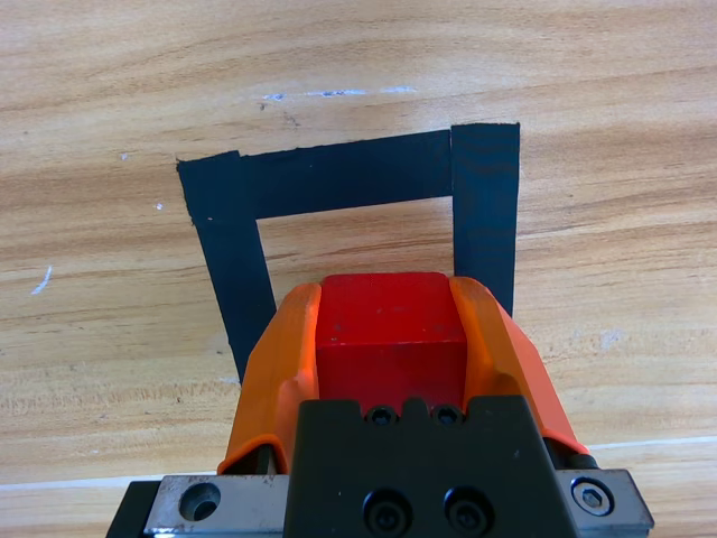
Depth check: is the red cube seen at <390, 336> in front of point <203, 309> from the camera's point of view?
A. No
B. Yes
B
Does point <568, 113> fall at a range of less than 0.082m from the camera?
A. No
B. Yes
A
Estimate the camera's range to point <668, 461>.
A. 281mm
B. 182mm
B
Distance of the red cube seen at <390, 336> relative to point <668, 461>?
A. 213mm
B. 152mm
B
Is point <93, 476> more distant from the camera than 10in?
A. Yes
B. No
B
